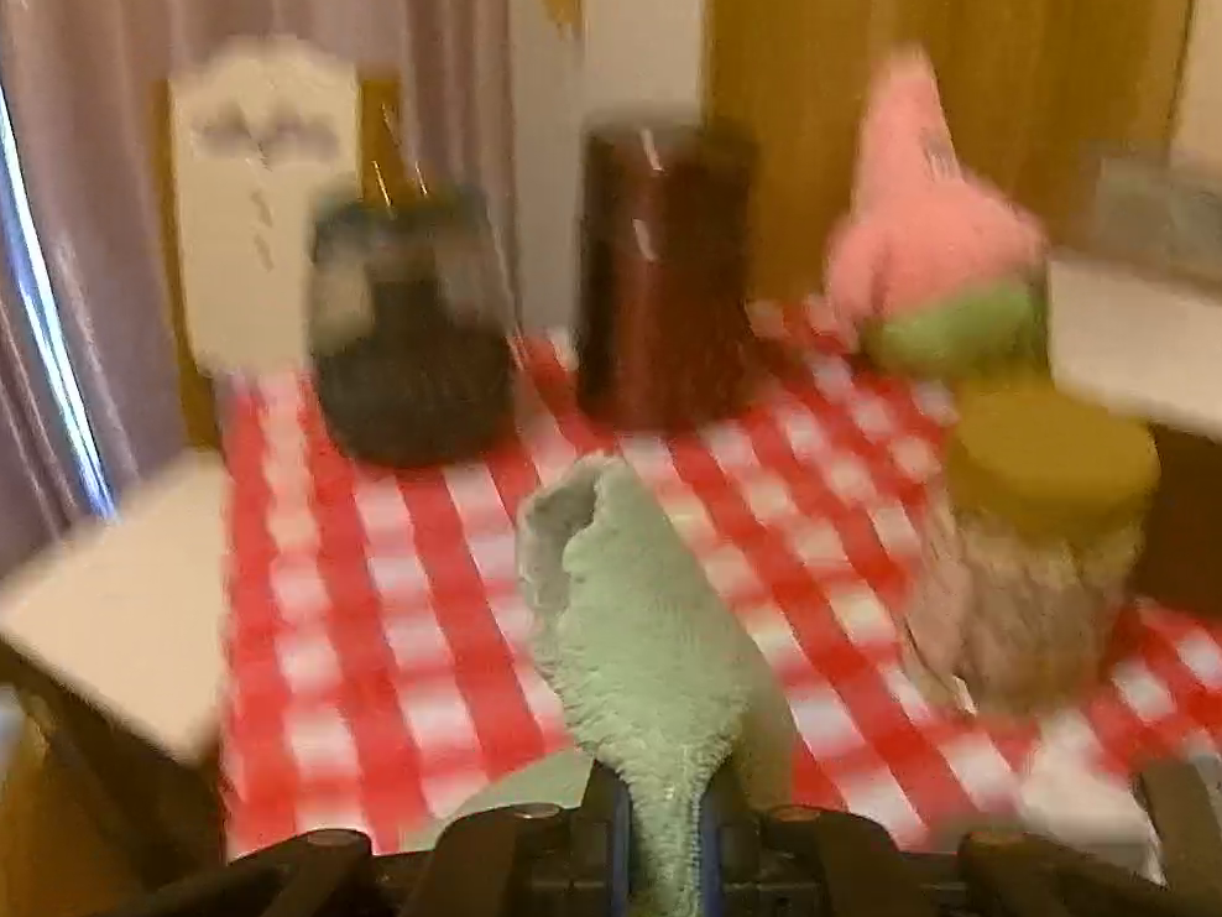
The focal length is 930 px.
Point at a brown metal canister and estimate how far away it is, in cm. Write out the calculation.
Location: (662, 340)
Edges: (583, 272), (746, 275)
Size in the image = √((746 - 583)² + (275 - 272)²) = 163 px
True size ≈ 9.9 cm
Depth = focal length × true size / size in the image = 930 × 9.9 / 163 = 56.5 cm
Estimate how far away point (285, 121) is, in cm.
84.3
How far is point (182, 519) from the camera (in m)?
1.033
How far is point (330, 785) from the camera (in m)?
0.365
